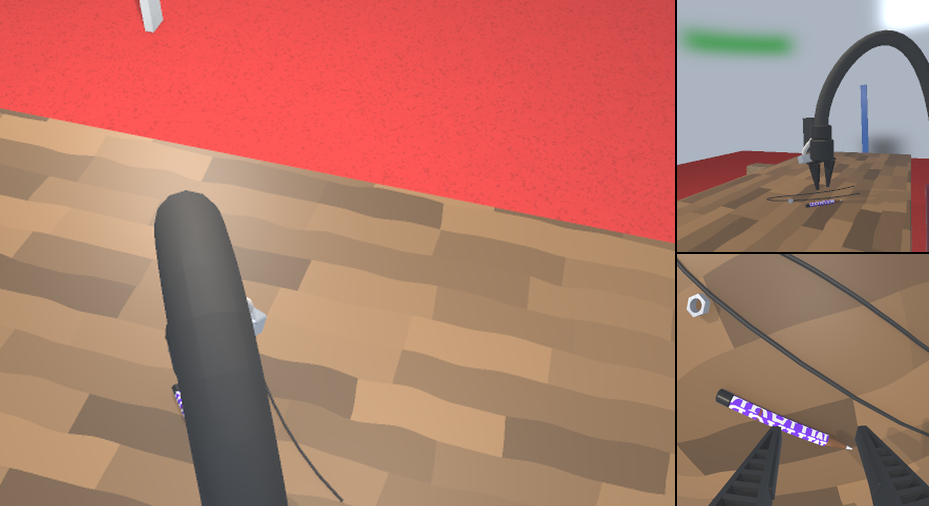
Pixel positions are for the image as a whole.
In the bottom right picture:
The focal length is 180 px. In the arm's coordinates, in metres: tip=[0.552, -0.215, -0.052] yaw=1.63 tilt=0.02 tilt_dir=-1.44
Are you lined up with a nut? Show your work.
Nut: at (693, 305)
Spot straight below the gripper: (816, 395)
Error right in the picture ≈ -0.077 m
Error up in the picture ≈ 0.063 m
Picture right, in the arm's axes = (cos(yaw), sin(yaw)) = (cos(1.63), sin(1.63)) = (-0.059, 0.998)
Picture up, in the arm's axes = (-sin(yaw), cos(yaw)) = (-0.998, -0.059)
Move = error right × picture right + error up × picture up = -0.077 × (-0.059, 0.998) + 0.063 × (-0.998, -0.059) = (-0.058, -0.081) m
New position = tip + move = (0.552, -0.215) + (-0.058, -0.081) = (0.494, -0.296) m
Distance to move = √((-0.058)² + (-0.081)²) = 0.100 m
Lined up (within 0.02 m)? 0.100 ≥ 0.02, so no
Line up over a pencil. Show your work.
Pencil: at (776, 420)
Spot straight below the gripper: (816, 395)
Error right in the picture ≈ -0.026 m
Error up in the picture ≈ -0.014 m
Picture right, in the arm's axes = (cos(yaw), sin(yaw)) = (cos(1.63), sin(1.63)) = (-0.059, 0.998)
Picture up, in the arm's axes = (-sin(yaw), cos(yaw)) = (-0.998, -0.059)
Move = error right × picture right + error up × picture up = -0.026 × (-0.059, 0.998) + (-0.014) × (-0.998, -0.059) = (0.016, -0.025) m
New position = tip + move = (0.552, -0.215) + (0.016, -0.025) = (0.568, -0.240) m
Distance to move = √(0.016² + (-0.025)²) = 0.030 m
Already lined up (within 0.02 m)? 0.030 ≥ 0.02, so no
